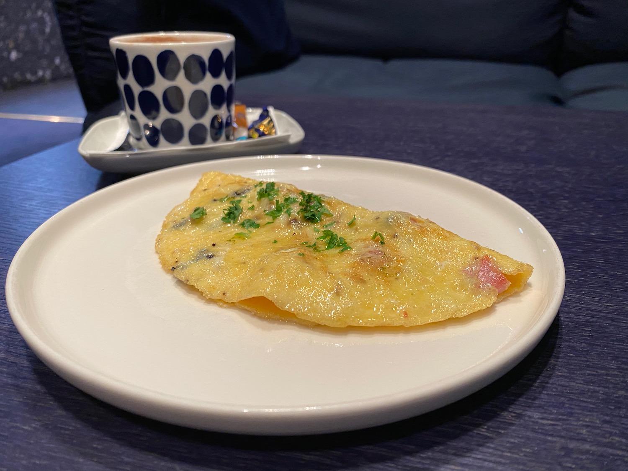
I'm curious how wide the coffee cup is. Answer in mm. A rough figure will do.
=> ~101 millimeters
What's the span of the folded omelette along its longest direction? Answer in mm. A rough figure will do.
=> ~177 millimeters
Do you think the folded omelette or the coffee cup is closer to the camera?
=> the folded omelette
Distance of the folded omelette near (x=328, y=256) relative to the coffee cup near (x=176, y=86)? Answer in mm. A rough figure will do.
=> ~195 millimeters
